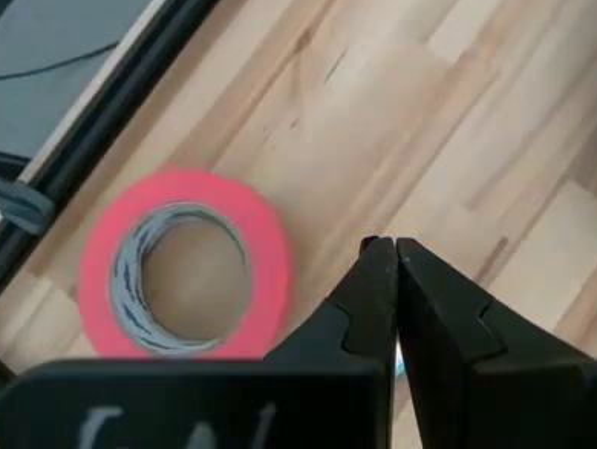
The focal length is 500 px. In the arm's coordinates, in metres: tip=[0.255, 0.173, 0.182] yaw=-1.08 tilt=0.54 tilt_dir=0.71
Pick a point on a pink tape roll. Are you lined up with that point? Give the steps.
Pink tape roll: at (193, 187)
Going straight down, the gripper lands at: (414, 266)
Error right in the picture ~ -0.117 m
Error up in the picture ~ 0.042 m
Picture right, in the arm's axes = (cos(yaw), sin(yaw)) = (cos(-1.08), sin(-1.08)) = (0.471, -0.882)
Picture up, in the arm's axes = (-sin(yaw), cos(yaw)) = (0.882, 0.471)
Move = error right * picture right + error up * picture up = -0.117 * (0.471, -0.882) + 0.042 * (0.882, 0.471) = (-0.018, 0.123) m
New position = tip + move = (0.255, 0.173) + (-0.018, 0.123) = (0.237, 0.296) m
Distance to move = sqrt((-0.018)**2 + 0.123**2) = 0.124 m
Lined up (within 0.02 m)? 0.124 >= 0.02, so no
